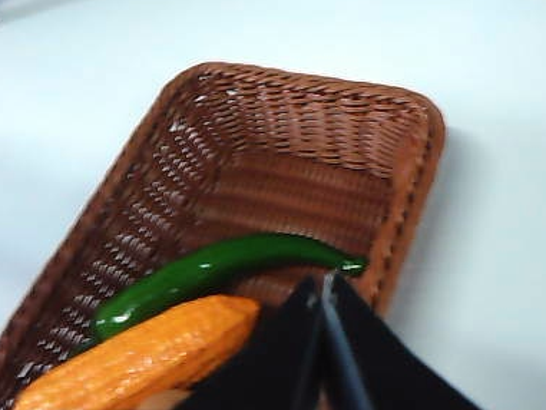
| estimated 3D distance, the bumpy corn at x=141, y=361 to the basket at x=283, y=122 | 7.2 inches. |
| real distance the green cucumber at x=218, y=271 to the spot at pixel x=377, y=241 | 3.8 inches. |
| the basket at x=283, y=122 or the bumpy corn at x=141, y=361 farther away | The basket. |
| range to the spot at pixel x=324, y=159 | 17.3 inches. |
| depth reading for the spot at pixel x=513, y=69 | 18.0 inches. |
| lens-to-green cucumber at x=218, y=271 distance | 15.0 inches. |
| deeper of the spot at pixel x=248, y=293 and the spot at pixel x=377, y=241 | The spot at pixel x=248, y=293. |
